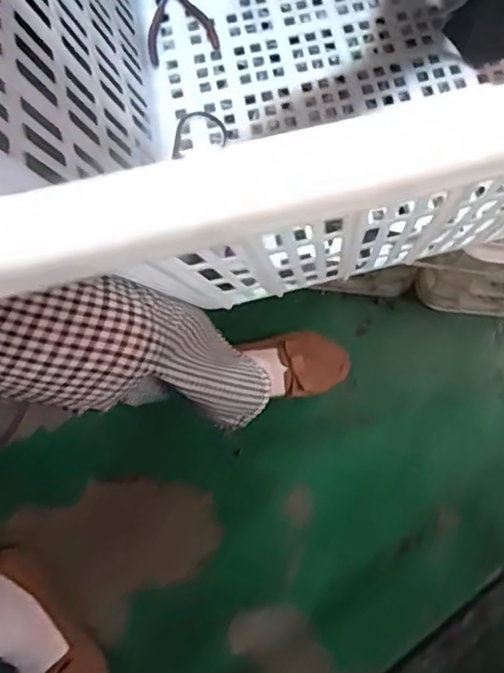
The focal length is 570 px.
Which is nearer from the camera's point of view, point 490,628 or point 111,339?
point 111,339

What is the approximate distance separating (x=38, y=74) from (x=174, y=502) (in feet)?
2.121

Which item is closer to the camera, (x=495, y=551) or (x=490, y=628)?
(x=490, y=628)

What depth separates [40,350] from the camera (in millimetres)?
397

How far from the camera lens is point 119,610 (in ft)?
2.904

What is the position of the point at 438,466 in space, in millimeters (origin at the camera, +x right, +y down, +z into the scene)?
(265, 175, 819)

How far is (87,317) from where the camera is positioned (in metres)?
0.402

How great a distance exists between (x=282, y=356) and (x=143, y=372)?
0.402 meters

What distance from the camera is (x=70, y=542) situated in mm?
877

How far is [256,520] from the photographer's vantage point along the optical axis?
863mm

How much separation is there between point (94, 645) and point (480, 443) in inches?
22.25

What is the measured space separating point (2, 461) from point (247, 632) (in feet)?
1.278

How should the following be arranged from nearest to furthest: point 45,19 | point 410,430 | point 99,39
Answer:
point 45,19
point 99,39
point 410,430

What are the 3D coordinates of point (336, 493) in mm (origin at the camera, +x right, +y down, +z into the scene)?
(125, 210, 850)

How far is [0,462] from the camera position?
33.77 inches

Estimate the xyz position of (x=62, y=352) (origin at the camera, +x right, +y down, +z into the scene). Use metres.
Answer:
(-0.118, 0.005, 0.400)

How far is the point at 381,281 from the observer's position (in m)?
0.801

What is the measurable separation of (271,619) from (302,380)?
301 millimetres

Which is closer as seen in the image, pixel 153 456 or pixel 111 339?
pixel 111 339

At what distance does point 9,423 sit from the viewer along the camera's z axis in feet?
2.868

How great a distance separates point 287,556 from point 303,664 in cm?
11.7

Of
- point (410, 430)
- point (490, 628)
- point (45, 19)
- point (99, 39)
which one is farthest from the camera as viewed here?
point (410, 430)

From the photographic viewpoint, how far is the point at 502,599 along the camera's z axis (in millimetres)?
688
